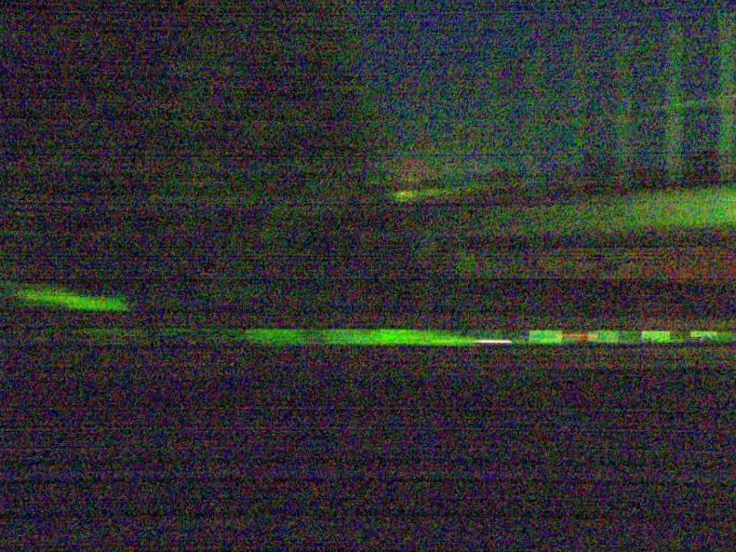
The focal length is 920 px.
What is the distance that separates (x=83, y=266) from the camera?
1184 inches

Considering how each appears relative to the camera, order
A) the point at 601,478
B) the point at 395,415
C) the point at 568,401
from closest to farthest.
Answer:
the point at 601,478 → the point at 395,415 → the point at 568,401

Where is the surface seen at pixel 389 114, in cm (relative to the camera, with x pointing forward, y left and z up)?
(4590, -97, 766)

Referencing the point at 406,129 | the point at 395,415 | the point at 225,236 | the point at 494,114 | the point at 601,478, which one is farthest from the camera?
the point at 406,129

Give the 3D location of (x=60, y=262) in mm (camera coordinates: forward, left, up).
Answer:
(30027, 10336, 427)

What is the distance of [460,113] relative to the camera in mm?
43390

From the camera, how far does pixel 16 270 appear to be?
2916cm

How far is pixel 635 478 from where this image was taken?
24.5 feet

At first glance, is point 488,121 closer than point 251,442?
No

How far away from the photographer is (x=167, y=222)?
29.9 m

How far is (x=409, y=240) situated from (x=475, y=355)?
34634 mm

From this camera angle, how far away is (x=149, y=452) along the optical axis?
770cm

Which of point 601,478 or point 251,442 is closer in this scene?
point 601,478

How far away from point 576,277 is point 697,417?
125 ft

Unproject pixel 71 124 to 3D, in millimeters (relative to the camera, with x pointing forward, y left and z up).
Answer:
(24091, 7967, 3908)

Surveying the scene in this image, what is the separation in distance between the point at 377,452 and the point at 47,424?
136 inches

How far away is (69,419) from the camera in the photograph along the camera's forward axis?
9244mm

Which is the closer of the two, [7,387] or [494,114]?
[7,387]

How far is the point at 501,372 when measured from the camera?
1310 cm

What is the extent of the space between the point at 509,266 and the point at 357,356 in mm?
36054

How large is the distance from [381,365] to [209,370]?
7.59ft

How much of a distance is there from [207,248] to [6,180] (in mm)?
7021

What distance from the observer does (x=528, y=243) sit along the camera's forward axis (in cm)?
4810
